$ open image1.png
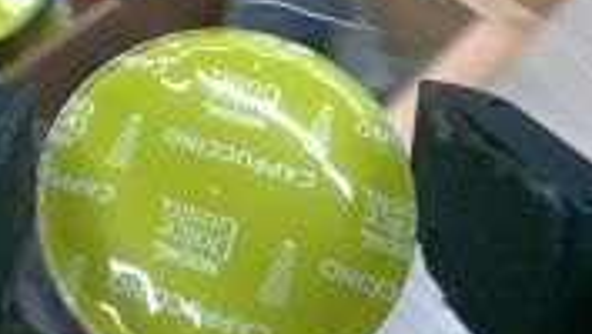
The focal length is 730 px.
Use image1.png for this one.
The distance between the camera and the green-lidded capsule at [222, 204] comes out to 8.4 centimeters.
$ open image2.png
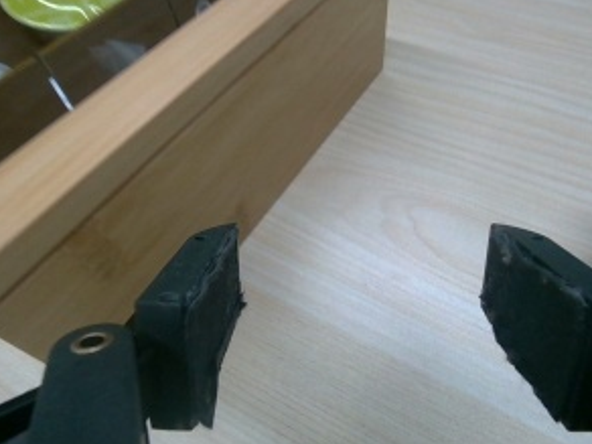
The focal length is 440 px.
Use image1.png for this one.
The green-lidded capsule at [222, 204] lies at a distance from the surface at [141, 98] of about 1.6 centimeters.
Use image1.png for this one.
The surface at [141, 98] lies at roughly 8.7 centimeters from the camera.
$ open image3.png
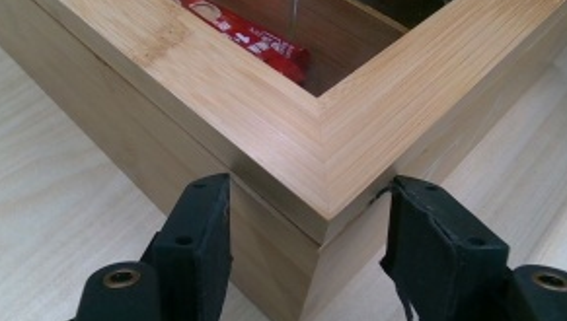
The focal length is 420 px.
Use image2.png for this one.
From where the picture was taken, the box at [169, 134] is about 13.7 centimeters away.
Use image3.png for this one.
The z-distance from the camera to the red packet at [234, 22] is 18.0 centimeters.
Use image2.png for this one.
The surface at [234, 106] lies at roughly 15.9 centimeters from the camera.
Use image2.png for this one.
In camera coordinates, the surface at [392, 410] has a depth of 15.5 centimeters.
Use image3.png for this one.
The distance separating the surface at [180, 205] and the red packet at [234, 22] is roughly 12.0 centimeters.
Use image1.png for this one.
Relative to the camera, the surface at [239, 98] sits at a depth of 8.8 centimeters.
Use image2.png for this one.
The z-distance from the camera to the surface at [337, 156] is 23.1 centimeters.
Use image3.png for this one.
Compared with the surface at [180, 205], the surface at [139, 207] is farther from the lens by 10.0 centimeters.
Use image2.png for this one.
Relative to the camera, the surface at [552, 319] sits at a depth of 7.1 centimeters.
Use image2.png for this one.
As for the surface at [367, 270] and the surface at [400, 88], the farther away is the surface at [400, 88].
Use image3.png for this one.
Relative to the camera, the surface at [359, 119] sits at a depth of 9.8 centimeters.
